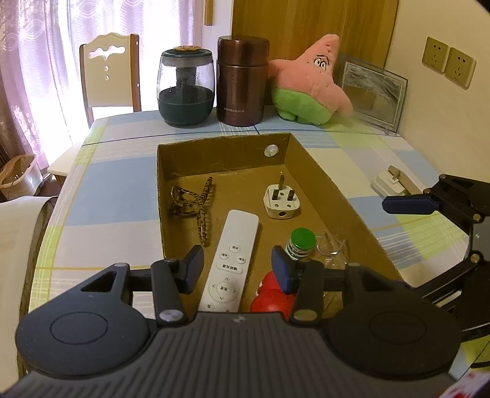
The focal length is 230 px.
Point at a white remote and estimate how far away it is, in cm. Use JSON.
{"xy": [223, 289], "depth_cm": 22.0}
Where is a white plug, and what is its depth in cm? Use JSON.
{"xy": [281, 202], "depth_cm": 30.5}
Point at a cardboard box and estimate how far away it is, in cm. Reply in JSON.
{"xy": [242, 173], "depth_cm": 37.1}
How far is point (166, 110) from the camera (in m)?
0.439
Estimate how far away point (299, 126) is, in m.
0.512
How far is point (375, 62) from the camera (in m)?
0.533
